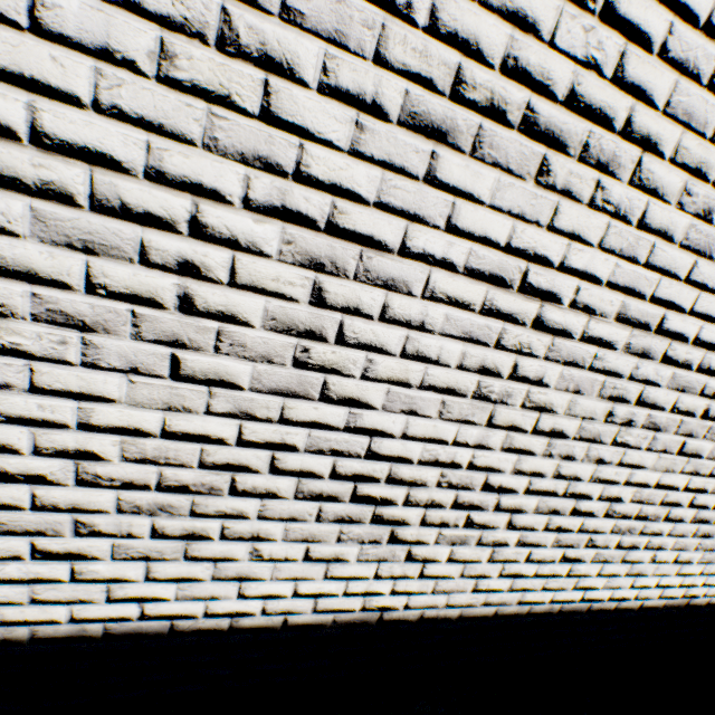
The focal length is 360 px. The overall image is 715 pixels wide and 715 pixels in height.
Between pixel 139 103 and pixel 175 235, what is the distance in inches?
12.6

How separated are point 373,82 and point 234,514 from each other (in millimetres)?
1577

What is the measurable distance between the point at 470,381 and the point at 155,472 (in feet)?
4.12

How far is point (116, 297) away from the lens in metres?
1.06

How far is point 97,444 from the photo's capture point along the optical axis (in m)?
1.21

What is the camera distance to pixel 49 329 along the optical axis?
1.05 meters

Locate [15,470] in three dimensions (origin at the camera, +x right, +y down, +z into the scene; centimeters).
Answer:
(-113, 37, 118)

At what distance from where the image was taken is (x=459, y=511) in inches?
69.0

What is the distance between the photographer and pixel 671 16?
1.12m

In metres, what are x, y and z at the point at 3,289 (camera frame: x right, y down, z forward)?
(-0.98, -0.19, 0.99)

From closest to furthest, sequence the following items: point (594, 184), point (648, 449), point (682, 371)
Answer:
point (594, 184), point (682, 371), point (648, 449)

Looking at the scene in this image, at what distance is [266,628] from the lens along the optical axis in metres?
1.75

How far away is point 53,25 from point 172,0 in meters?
0.28

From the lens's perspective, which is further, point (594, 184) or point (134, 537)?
point (134, 537)

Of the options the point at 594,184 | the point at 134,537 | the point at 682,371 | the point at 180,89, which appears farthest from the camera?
the point at 682,371

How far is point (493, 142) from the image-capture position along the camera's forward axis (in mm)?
1142

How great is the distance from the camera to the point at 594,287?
4.73ft

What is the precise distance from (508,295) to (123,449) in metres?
1.50

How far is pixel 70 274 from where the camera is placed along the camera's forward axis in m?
1.01

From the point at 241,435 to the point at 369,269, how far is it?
0.76m

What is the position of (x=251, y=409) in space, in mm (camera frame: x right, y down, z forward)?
(-382, 188, 1295)

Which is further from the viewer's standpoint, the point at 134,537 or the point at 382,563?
the point at 382,563

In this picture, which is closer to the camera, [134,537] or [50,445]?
[50,445]
